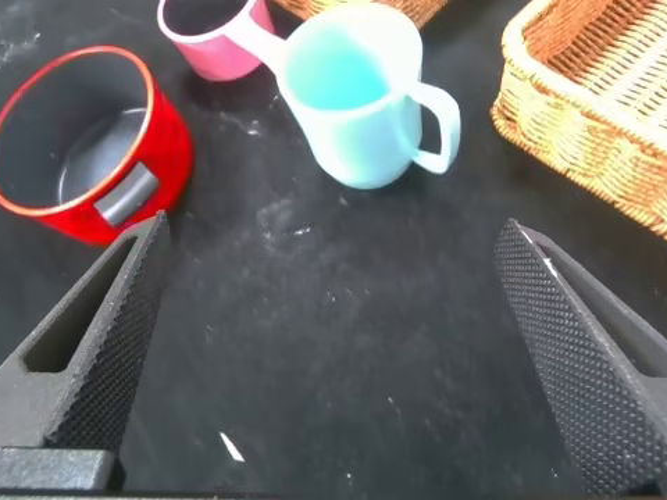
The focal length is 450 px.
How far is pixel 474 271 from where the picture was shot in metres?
0.287

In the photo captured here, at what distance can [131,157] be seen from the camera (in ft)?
0.969

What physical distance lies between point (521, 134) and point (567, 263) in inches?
8.52

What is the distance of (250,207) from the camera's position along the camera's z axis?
0.340 metres

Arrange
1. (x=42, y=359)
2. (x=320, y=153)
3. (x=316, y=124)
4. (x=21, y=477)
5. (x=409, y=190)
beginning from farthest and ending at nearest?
1. (x=409, y=190)
2. (x=320, y=153)
3. (x=316, y=124)
4. (x=42, y=359)
5. (x=21, y=477)

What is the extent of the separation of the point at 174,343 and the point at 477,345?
0.663ft

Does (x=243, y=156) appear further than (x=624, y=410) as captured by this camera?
Yes

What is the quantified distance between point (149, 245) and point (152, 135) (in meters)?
0.231

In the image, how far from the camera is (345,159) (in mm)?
273

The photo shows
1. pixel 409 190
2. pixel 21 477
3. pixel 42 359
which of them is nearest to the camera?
pixel 21 477

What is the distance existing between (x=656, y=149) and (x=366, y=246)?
0.162m

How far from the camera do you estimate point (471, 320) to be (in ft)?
0.910

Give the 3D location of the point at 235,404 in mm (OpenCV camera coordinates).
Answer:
(-64, 101, 290)

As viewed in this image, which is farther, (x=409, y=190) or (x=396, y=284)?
(x=409, y=190)

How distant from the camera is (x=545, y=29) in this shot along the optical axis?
28.2 cm

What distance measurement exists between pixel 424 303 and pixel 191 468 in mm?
182

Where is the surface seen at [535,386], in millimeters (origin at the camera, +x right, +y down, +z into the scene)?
(112, 76, 257)

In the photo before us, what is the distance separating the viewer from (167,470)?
0.283 metres

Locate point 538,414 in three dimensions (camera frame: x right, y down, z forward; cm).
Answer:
(11.1, 9.0, 25.2)

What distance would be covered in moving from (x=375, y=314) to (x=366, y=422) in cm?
6.6

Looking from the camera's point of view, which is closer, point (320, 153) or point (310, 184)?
point (320, 153)

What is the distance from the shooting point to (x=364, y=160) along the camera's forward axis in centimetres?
27.4

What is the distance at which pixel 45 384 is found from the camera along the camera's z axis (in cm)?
7.3
